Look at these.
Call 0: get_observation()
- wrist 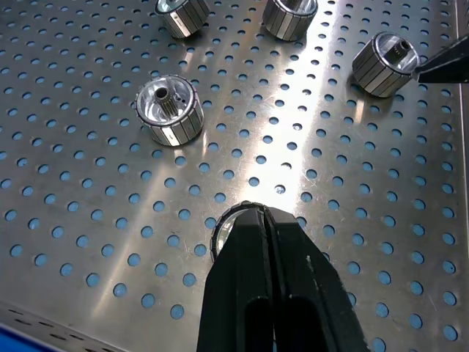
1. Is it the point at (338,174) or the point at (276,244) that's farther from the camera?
The point at (338,174).
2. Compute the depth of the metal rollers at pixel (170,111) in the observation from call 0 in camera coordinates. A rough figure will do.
Approx. 7 in.
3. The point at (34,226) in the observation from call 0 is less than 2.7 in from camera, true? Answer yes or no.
No.
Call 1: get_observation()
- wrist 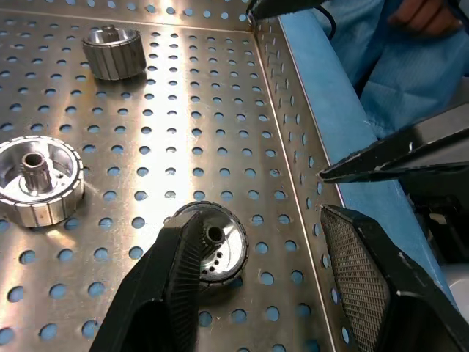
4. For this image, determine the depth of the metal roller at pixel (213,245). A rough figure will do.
Approx. 5 in.
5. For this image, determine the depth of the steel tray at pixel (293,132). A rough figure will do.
Approx. 7 in.
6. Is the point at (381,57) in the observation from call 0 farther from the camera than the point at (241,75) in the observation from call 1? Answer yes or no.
No.
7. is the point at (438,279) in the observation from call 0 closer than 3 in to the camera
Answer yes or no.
No.
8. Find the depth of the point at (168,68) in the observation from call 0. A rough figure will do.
Approx. 8 in.
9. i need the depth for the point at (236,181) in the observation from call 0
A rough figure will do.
Approx. 7 in.
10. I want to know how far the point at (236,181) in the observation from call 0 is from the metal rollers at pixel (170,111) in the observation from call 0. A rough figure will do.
Approx. 2 in.
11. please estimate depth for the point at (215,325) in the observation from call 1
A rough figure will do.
Approx. 5 in.
